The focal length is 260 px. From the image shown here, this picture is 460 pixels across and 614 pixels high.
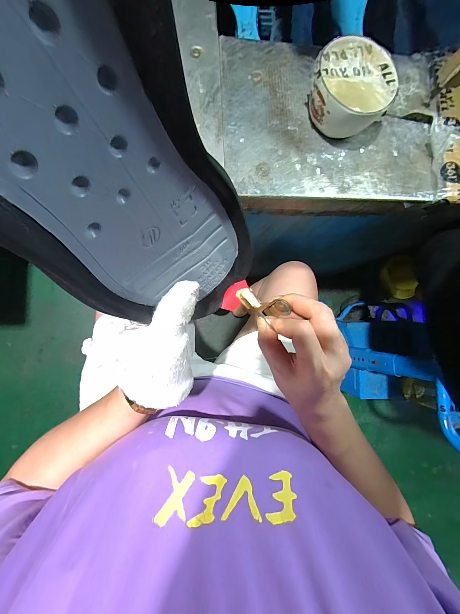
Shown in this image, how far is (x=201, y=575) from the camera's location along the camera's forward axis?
0.515 feet

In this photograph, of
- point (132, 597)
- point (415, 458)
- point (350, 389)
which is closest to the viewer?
point (132, 597)

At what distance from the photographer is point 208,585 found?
0.502 ft

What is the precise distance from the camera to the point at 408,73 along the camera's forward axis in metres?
0.419

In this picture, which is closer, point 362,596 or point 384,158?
point 362,596

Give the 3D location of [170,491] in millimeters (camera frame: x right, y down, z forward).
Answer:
(-44, 138, 194)

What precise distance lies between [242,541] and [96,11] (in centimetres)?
27.3

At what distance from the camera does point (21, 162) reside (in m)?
0.089

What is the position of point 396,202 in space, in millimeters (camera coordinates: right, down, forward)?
(255, -159, 395)

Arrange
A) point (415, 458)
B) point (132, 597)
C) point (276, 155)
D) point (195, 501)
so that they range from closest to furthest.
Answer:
1. point (132, 597)
2. point (195, 501)
3. point (276, 155)
4. point (415, 458)

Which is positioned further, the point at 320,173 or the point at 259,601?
the point at 320,173

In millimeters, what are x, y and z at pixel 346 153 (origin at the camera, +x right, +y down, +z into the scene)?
(172, -226, 382)

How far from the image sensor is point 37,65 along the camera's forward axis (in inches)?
3.01

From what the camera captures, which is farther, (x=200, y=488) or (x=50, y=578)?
(x=200, y=488)

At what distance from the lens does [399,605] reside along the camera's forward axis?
0.164 m

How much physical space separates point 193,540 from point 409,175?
0.512 m

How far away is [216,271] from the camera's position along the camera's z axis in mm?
238

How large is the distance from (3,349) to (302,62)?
1.190 meters

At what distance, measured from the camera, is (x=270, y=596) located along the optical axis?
15.6 cm

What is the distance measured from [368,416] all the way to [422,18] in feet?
3.784

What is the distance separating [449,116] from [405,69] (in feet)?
0.346

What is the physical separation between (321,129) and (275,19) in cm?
66.3

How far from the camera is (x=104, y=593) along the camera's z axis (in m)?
0.144
